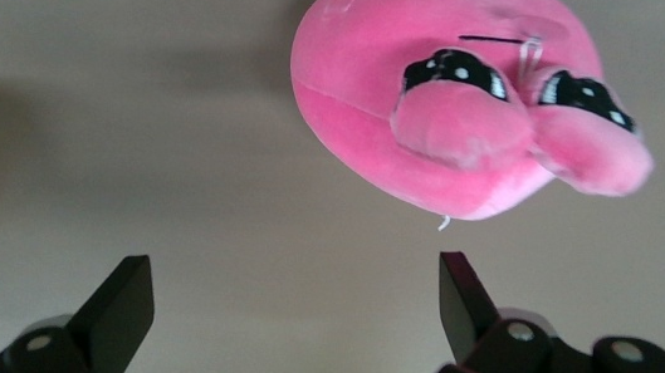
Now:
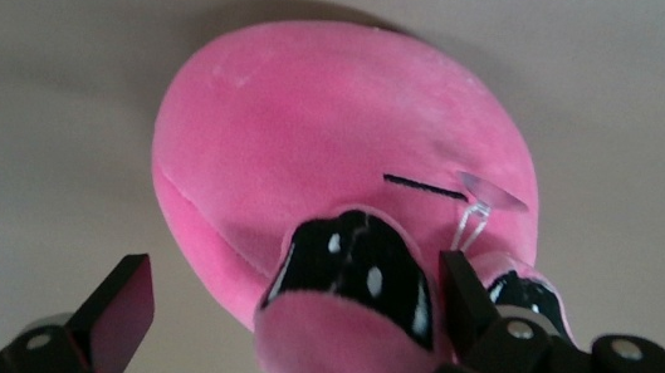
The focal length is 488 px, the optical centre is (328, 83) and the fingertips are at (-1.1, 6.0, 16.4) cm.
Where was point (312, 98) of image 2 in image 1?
[396, 1]
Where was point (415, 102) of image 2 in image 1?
out of view
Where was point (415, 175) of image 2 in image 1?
[481, 32]
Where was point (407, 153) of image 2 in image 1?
[472, 20]
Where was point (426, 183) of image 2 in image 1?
[491, 36]
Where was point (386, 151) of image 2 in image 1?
[456, 21]
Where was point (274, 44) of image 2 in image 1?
out of view
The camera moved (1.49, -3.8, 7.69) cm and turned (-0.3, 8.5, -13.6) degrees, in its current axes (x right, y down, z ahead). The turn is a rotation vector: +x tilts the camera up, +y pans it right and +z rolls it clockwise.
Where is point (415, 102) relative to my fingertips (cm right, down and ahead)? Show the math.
Same point in image 1: out of view, so can't triangulate
Estimated depth ≈ 20.4 cm
Right of the camera = (x - centre x) * depth / focal length = (415 - 328) * 20.4 / 488 = 3.6 cm
Down from the camera = (y - centre y) * depth / focal length = (102 - 83) * 20.4 / 488 = 0.8 cm
From the fingertips = (right, down, depth) - fingertips = (3.6, 0.8, 20.4) - (-1.1, 6.0, 16.4) = (4.7, -5.2, 4.0) cm
Between the fingers? no
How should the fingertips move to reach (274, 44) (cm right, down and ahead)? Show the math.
Same point in image 1: out of view, so can't triangulate
Estimated depth ≈ 22.1 cm
Right of the camera = (x - centre x) * depth / focal length = (274 - 328) * 22.1 / 488 = -2.4 cm
Down from the camera = (y - centre y) * depth / focal length = (44 - 83) * 22.1 / 488 = -1.8 cm
From the fingertips = (right, down, depth) - fingertips = (-2.4, -1.8, 22.1) - (-1.1, 6.0, 16.4) = (-1.3, -7.8, 5.7) cm
Between the fingers? no
